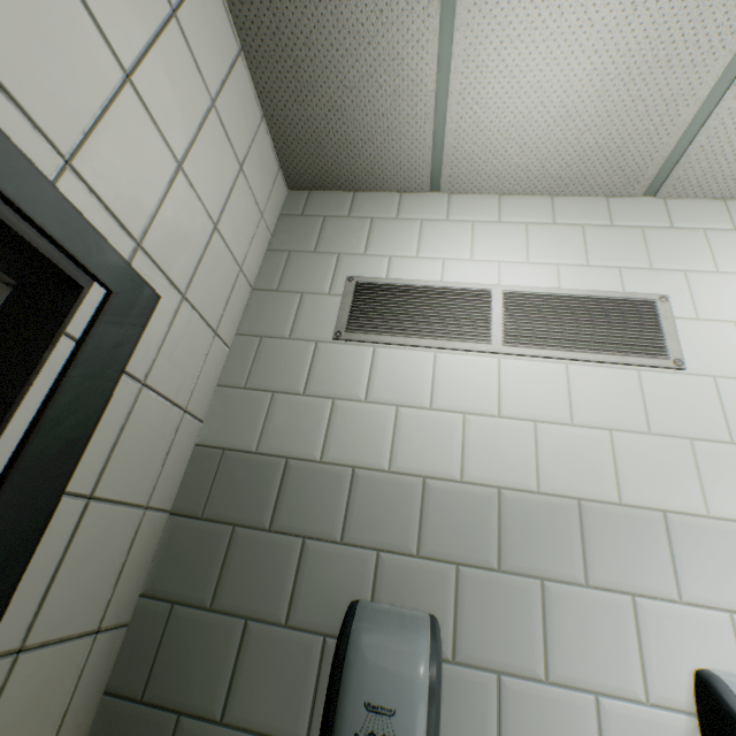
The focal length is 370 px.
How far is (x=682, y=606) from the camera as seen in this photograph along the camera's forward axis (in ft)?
3.44

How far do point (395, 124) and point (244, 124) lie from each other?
0.65m

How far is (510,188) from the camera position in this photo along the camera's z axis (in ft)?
5.97

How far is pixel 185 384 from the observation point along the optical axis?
1.33m

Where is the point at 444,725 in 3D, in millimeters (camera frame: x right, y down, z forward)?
(205, 956, 985)

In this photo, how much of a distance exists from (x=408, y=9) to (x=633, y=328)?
1.42 meters

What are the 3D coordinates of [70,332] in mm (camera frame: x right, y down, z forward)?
(-713, -84, 883)

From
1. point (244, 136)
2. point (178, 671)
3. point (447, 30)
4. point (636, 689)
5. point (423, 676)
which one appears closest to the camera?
point (423, 676)

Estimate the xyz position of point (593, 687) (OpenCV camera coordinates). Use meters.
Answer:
(0.61, 0.86, 0.99)

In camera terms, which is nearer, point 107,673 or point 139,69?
point 139,69

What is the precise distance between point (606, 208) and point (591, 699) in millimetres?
1892

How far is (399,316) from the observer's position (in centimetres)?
157

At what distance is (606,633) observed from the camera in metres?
1.04

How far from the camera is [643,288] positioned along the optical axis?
1.54 m

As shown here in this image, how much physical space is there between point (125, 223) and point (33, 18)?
407 mm

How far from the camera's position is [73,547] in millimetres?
944

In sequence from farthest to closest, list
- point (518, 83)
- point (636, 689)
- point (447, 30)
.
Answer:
point (518, 83) → point (447, 30) → point (636, 689)

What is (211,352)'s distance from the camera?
146cm

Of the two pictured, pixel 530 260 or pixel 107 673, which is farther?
pixel 530 260

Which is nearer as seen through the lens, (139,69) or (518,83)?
(139,69)

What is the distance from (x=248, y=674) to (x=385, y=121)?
6.91 feet

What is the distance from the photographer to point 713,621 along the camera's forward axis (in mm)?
1027

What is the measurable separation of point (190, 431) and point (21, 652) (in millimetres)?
689
